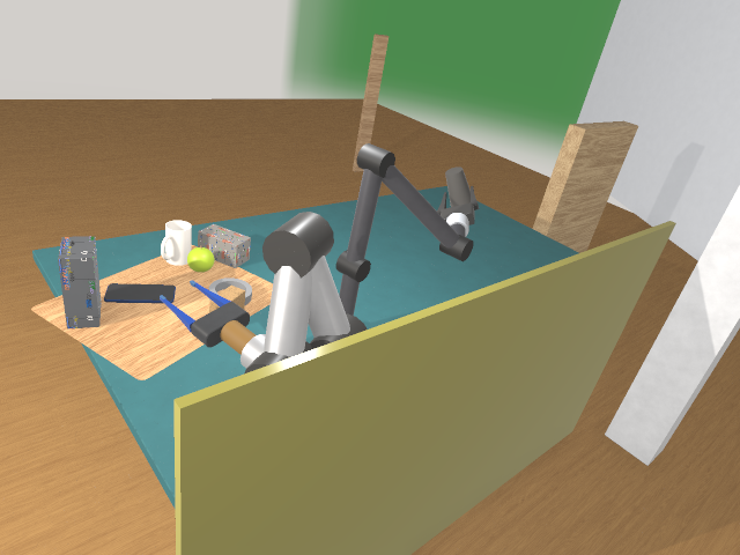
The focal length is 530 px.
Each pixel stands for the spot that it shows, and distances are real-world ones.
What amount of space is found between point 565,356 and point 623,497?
2.282 feet

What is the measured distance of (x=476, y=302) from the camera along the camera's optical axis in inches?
43.06

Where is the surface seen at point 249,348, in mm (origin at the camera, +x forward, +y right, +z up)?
(972, -220, -129)

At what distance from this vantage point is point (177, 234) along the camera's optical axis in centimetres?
139.4

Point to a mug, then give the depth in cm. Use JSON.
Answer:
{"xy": [177, 242], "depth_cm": 140.6}

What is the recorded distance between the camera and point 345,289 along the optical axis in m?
1.207

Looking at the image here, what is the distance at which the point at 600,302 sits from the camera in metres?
1.618

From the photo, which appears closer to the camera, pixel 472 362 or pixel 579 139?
pixel 472 362

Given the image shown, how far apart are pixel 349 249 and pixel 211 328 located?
1.110 feet

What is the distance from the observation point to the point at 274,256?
3.093ft

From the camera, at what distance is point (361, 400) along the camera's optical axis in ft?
3.227

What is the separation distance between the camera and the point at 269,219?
1.789 metres

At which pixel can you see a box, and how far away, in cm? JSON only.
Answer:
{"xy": [226, 245], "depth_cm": 145.5}

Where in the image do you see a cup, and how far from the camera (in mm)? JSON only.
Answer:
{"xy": [458, 186], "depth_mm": 1437}

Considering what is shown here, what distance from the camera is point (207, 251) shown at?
1.410 m

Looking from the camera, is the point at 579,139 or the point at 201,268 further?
the point at 579,139

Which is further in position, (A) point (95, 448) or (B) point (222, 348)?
(A) point (95, 448)

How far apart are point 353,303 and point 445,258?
61.7cm

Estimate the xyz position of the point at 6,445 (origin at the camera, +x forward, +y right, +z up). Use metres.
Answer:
(1.687, -1.149, -0.532)

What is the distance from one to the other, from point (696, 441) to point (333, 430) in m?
2.002
